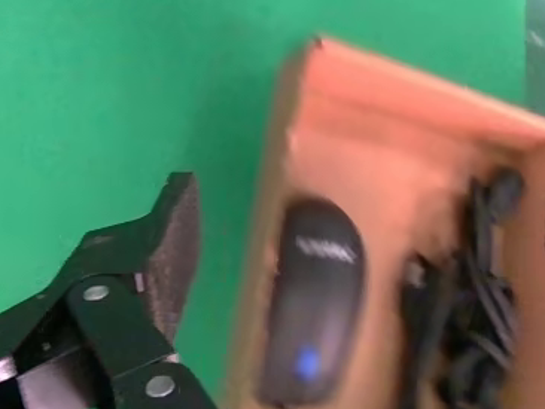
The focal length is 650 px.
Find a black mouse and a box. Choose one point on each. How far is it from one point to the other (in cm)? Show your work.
Black mouse: pixel (308, 296), depth ≈ 31.5 cm
Box: pixel (358, 127), depth ≈ 38.6 cm
Gap in the image plane ≈ 9.1 cm
Depth gap = 38.6 - 31.5 = 7.1 cm
Total distance = √(gap in the image plane² + depth gap²) = √(9.1² + 7.1²) = 11.5 cm
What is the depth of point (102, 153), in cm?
31.5
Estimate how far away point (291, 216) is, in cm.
33.1
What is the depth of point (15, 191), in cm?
29.4
